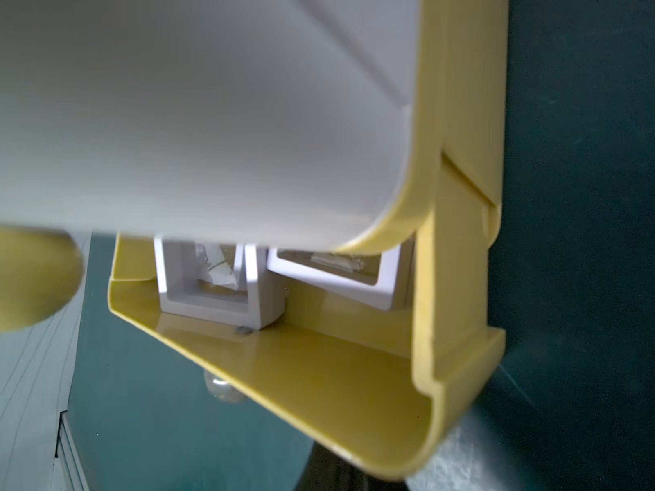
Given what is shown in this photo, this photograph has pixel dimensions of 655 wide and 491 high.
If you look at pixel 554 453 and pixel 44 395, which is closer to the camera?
pixel 554 453

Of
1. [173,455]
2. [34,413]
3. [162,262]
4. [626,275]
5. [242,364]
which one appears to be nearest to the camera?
[626,275]

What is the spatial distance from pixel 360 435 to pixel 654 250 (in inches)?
3.69

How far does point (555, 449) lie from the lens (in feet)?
0.27

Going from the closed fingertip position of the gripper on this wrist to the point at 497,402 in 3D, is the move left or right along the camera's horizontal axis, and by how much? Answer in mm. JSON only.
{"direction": "right", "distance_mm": 49}

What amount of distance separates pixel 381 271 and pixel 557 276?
0.187ft

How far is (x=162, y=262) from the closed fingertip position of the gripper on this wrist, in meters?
0.13

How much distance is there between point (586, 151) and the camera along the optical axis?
3.29 inches

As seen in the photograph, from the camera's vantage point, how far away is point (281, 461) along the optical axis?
0.515 ft

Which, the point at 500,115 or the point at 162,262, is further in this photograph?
the point at 162,262

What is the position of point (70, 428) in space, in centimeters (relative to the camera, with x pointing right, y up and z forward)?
(-41.0, -27.2, 46.8)

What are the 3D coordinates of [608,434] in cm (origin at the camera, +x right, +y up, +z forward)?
(8.1, -5.1, 7.6)

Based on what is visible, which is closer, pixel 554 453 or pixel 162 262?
pixel 554 453

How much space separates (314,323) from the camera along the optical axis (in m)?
0.14

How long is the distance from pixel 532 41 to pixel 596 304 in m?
0.09

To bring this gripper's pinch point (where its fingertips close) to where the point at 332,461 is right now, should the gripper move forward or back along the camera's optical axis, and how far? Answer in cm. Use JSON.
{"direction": "back", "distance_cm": 3.3}

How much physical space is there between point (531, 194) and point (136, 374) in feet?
1.23

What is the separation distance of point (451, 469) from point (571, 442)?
0.134ft

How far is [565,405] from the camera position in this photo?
0.08m

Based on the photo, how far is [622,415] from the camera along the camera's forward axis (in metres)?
0.07

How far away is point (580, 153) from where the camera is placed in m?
0.08

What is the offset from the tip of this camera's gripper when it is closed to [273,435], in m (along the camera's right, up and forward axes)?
(-0.041, -0.052, 0.067)

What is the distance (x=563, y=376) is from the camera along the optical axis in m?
0.08

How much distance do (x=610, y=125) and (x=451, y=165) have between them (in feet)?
0.21

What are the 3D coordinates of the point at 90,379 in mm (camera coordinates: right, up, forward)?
(-337, -178, 415)

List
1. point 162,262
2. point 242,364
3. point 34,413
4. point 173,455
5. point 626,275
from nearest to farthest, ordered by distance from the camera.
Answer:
point 626,275, point 242,364, point 162,262, point 173,455, point 34,413

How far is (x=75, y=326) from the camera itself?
0.50 m
